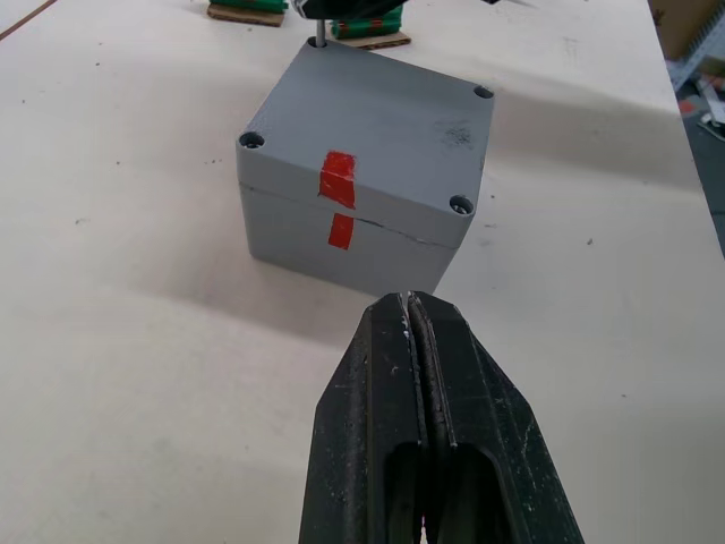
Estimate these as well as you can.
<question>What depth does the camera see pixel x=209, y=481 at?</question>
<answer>13.3 cm.</answer>
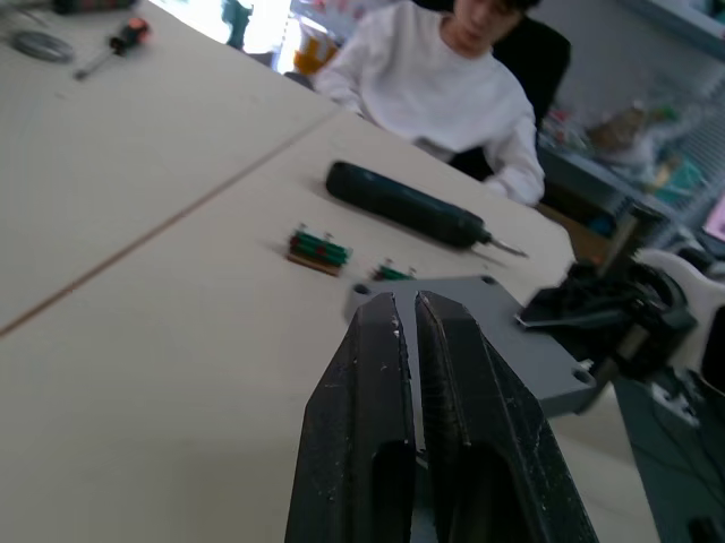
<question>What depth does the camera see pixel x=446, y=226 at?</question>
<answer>44.9 cm.</answer>
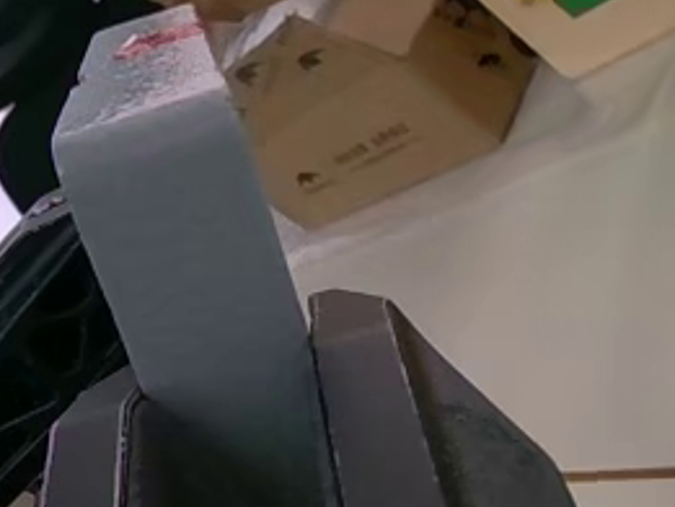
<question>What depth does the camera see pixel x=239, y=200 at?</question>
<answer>8.5 cm.</answer>
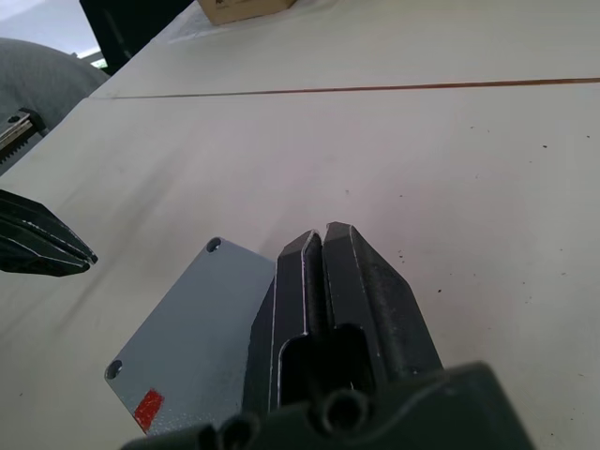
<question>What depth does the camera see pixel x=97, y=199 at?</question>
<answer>31.5 cm.</answer>
